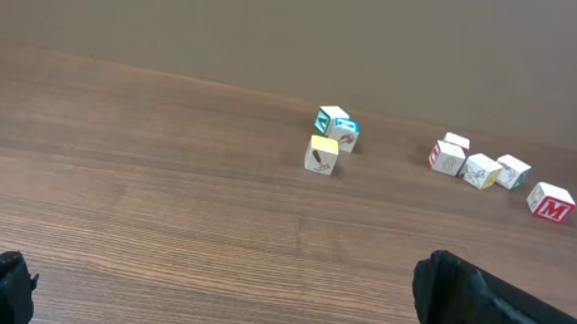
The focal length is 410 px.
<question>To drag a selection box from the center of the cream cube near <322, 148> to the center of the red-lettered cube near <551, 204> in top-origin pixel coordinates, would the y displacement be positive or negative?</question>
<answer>positive</answer>
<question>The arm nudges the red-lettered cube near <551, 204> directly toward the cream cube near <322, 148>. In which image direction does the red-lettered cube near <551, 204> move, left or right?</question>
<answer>left</answer>
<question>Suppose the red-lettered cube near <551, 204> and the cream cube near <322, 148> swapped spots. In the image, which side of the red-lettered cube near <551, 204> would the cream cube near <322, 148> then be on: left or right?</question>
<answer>right</answer>
